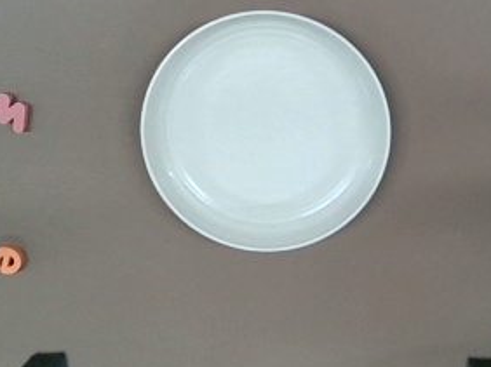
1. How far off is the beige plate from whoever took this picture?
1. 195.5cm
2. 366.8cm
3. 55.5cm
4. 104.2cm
3
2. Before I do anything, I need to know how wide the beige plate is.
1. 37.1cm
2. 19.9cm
2
